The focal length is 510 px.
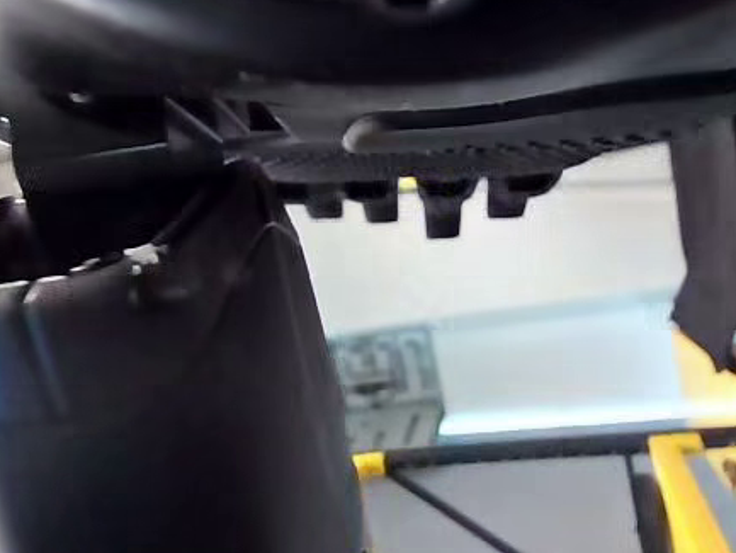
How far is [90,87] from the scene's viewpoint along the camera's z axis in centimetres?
5.9

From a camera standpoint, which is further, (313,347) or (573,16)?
(313,347)

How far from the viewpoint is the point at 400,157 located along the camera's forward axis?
80 millimetres

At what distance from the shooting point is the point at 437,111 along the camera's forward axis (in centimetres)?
6.7

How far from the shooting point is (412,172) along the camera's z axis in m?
0.086

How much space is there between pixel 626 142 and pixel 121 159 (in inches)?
2.82

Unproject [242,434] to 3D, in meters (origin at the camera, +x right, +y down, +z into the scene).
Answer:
(-0.015, 0.019, 0.062)

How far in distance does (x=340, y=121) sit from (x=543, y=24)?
0.087 feet

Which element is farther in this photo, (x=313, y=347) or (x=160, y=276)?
(x=313, y=347)

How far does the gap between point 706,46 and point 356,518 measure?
8.6 centimetres

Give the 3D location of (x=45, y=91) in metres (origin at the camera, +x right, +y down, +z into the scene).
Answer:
(-0.040, -0.023, 0.061)

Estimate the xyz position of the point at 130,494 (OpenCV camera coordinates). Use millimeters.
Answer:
(-27, 25, 58)

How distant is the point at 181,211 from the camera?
6.4 cm

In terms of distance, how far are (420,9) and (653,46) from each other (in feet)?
0.086

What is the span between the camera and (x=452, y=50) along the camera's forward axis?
0.055 metres

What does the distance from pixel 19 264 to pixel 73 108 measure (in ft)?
0.074

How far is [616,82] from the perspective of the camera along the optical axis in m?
0.060

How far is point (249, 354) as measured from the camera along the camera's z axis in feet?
0.206

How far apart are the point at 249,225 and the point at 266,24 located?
0.084ft

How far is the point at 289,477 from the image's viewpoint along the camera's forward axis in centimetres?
7.0
